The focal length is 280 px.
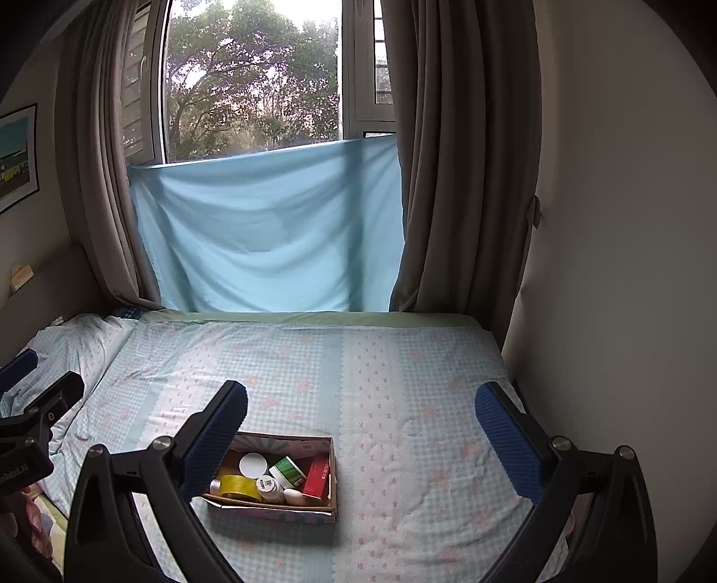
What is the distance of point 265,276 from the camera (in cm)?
119.9

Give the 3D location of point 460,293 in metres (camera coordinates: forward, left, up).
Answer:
(1.036, -0.396, 0.051)

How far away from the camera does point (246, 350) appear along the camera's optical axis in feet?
2.915

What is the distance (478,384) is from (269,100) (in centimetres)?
127.4

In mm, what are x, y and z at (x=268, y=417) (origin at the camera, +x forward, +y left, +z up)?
(679, 249, -301)

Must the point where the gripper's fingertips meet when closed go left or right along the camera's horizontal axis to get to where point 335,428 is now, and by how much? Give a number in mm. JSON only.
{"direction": "left", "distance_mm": 62}

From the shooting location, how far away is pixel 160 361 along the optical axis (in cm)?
81.9

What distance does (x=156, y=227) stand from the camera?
1060mm

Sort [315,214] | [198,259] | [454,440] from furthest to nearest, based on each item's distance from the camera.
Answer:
[198,259]
[315,214]
[454,440]

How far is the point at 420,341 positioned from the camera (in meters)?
0.905

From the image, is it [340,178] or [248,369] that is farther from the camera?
[340,178]

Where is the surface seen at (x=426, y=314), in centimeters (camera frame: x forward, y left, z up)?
(104.0, -26.0, -2.8)

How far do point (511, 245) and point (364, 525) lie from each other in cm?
95.6

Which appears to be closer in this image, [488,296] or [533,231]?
[533,231]

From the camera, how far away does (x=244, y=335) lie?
3.091 feet

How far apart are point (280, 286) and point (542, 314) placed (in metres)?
1.091

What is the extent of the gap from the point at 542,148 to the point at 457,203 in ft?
1.314

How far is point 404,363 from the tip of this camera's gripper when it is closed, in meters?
0.733

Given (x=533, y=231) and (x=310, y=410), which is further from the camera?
(x=533, y=231)

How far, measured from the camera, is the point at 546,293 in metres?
0.773

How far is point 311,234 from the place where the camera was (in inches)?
43.21

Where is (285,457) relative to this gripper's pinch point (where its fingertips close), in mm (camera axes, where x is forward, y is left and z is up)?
(400, 165, -297)

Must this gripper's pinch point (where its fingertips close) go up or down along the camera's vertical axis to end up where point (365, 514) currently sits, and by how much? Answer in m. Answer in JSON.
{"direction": "down", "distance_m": 0.412}

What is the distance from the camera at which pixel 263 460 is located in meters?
0.536

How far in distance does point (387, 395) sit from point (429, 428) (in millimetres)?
155

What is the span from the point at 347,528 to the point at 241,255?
1113 millimetres

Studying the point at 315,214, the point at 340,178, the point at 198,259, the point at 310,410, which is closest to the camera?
the point at 310,410
